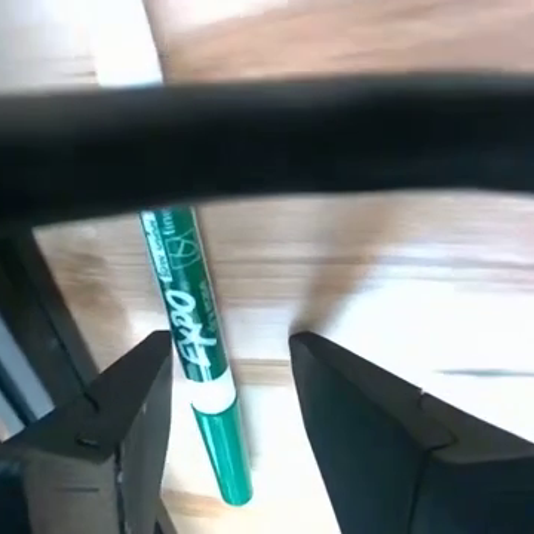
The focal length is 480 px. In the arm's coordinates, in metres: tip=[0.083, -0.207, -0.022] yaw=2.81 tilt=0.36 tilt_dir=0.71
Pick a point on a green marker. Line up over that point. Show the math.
Green marker: pixel (196, 356)
Where the gripper would land: (240, 355)
Offset right in the image: about -0.009 m
Offset up in the image: about 0.008 m
Image right, in the arm's axes = (cos(yaw), sin(yaw)) = (cos(2.81), sin(2.81)) = (-0.946, 0.326)
Image up, in the arm's axes = (-sin(yaw), cos(yaw)) = (-0.326, -0.946)
Move = offset right * image right + offset up * image up = -0.009 * (-0.946, 0.326) + 0.008 * (-0.326, -0.946) = (0.006, -0.011) m
Goal = tip + move = (0.083, -0.207) + (0.006, -0.011) = (0.089, -0.218) m
Distance to move = sqrt(0.006^2 + (-0.011)^2) = 0.013 m
Lined up to begin with (within 0.02 m)? 0.013 < 0.02, so yes
